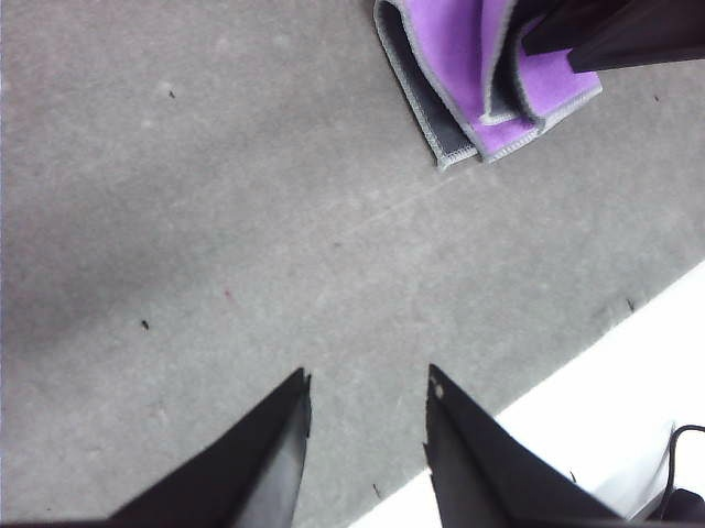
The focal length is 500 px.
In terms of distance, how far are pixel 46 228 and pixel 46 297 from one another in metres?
0.035

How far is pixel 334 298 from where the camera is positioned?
11.69 inches

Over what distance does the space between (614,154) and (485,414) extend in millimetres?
335

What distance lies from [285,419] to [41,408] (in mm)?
209

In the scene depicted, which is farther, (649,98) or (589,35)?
(649,98)

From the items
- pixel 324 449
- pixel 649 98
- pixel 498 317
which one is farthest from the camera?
pixel 649 98

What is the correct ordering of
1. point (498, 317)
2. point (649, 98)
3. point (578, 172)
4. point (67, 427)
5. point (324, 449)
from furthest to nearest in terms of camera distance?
point (649, 98)
point (578, 172)
point (498, 317)
point (324, 449)
point (67, 427)

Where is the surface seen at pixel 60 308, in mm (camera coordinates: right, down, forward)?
(-153, 23, 251)

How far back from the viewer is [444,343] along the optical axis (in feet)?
1.041

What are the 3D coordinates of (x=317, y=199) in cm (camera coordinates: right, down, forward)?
(-2.9, -3.8, 29.9)

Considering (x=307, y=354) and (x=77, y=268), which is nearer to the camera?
(x=77, y=268)

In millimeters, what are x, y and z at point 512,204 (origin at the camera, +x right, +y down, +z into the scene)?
(100, -41, 343)

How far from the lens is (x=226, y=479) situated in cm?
7.8

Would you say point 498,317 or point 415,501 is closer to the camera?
point 415,501

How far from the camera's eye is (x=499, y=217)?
1.110 feet

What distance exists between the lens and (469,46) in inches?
12.37

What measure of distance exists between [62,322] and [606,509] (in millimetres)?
257

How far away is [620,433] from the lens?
1.155ft

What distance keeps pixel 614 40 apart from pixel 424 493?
0.877 feet

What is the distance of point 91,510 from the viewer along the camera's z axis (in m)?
0.247

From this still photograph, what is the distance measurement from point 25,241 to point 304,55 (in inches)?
7.19

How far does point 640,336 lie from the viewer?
367 millimetres

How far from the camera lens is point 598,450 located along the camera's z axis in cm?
34.5
